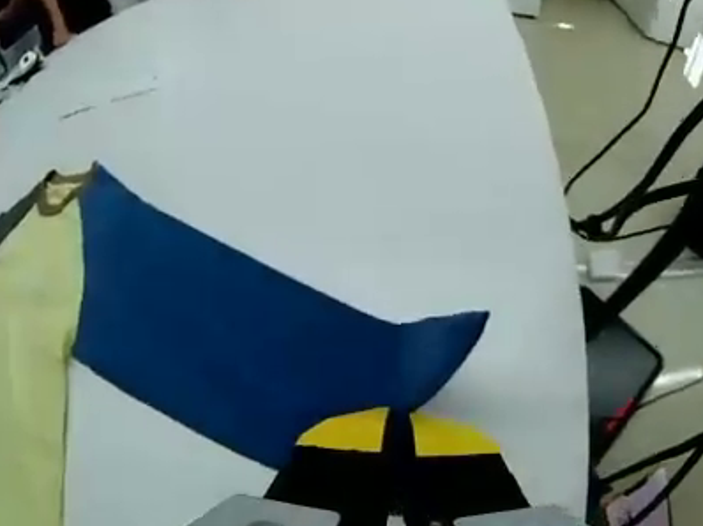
How far away from the viewer does the surface at (624, 15) sit? A rough figure will do.

approximately 174 cm

Estimate the camera's range to the surface at (234, 398). A rough figure will do.

approximately 20 cm

How far off is the surface at (172, 175) from the surface at (589, 22)? A rough figure will do.

approximately 268 cm

